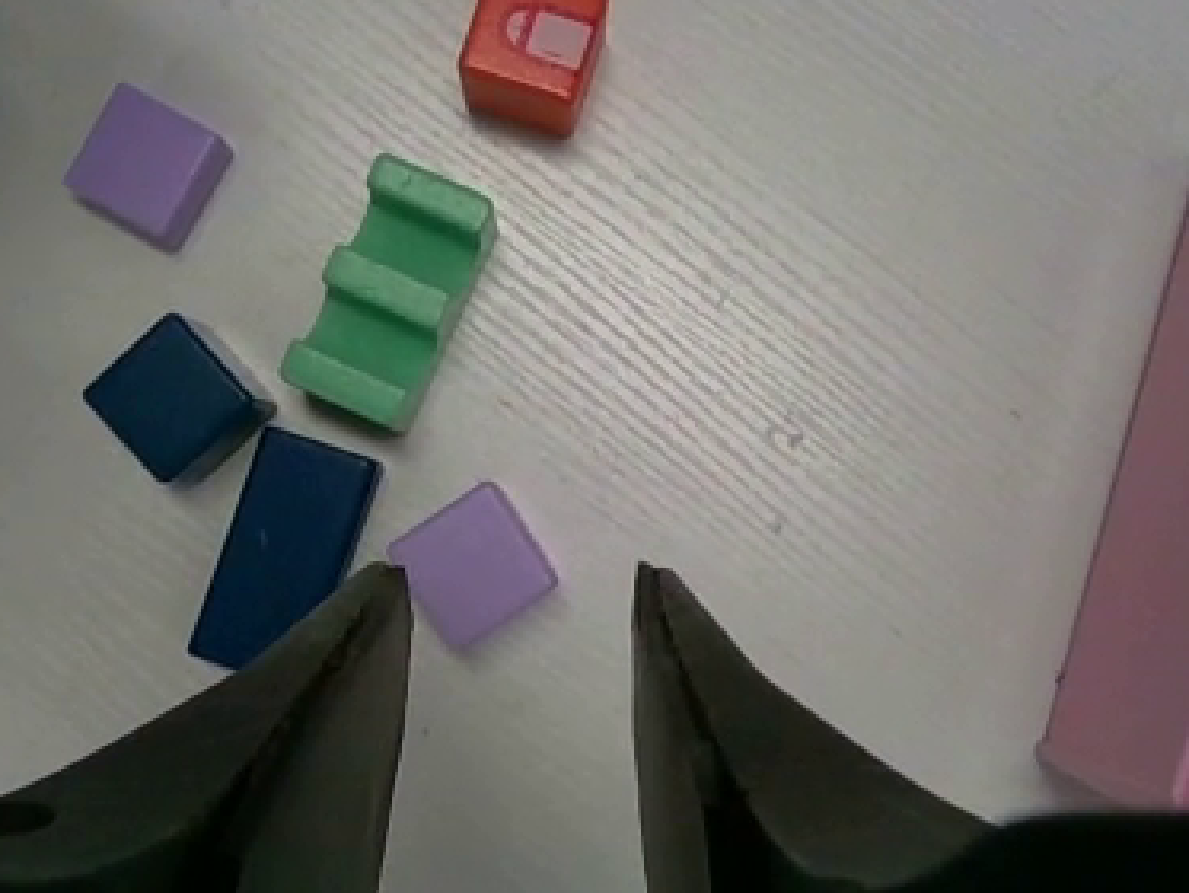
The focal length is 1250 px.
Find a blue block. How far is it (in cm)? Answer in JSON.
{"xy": [176, 400], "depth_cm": 29.2}
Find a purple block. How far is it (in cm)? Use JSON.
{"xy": [476, 566], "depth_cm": 29.1}
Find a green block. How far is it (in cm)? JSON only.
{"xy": [396, 282], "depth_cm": 29.3}
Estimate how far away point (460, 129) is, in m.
0.324
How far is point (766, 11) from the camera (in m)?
0.326
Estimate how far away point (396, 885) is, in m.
0.316
